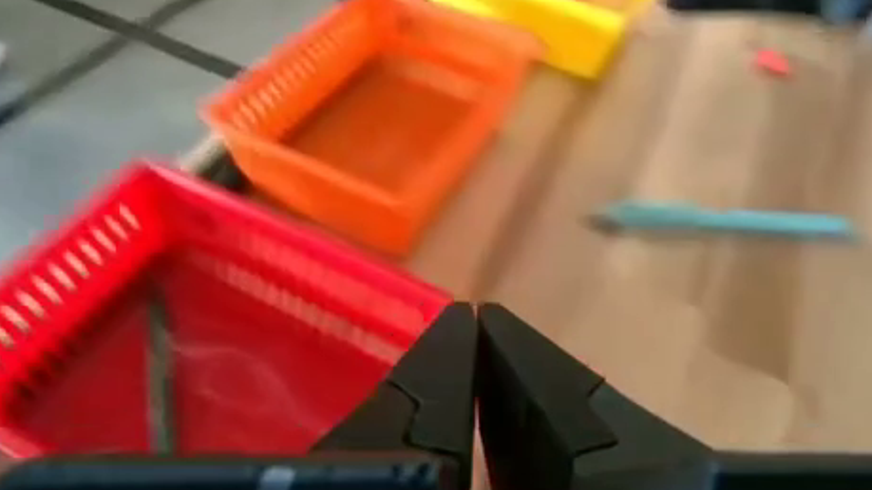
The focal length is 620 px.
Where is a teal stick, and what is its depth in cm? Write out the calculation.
Pixel: (728, 223)
Edge pixels: (593, 214), (853, 227)
Apparent size = √((853 − 593)² + (227 − 214)²) = 260 px
Real size ≈ 14.5 cm
Distance = focal length × real size / apparent size = 620 × 14.5 / 260 = 34.6 cm
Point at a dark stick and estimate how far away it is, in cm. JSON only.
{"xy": [158, 378], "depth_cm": 24.3}
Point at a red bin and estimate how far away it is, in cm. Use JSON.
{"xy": [177, 337], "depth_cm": 25.8}
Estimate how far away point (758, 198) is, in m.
0.345
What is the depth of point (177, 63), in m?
1.763
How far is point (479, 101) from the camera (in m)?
0.368
